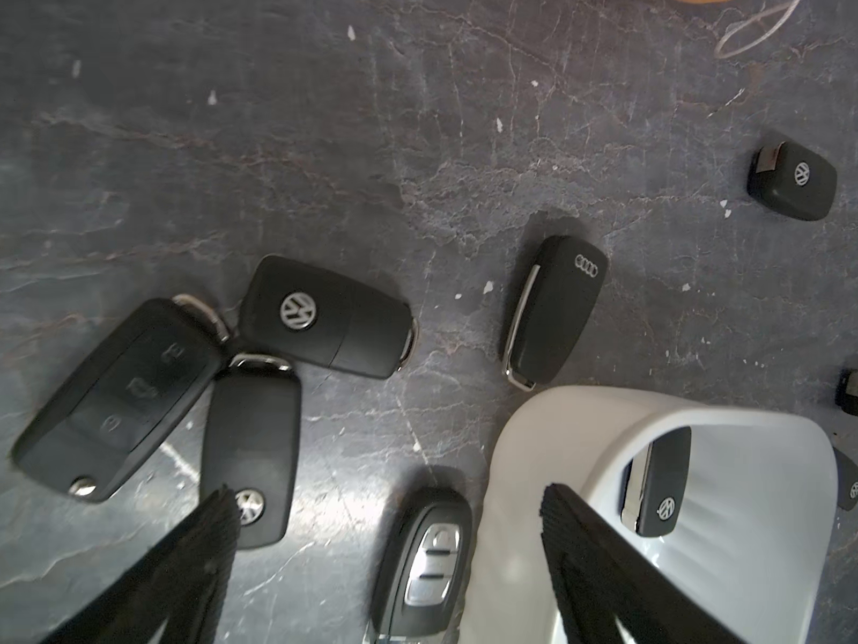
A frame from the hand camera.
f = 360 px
For a person standing where the camera is and facing the same way, which hand, right or left, is nearer to the car key at (135,385)?

Left

Suppose the car key at (135,385) stays put and the gripper edges right from the camera's view. Does the gap between them shrink?

No

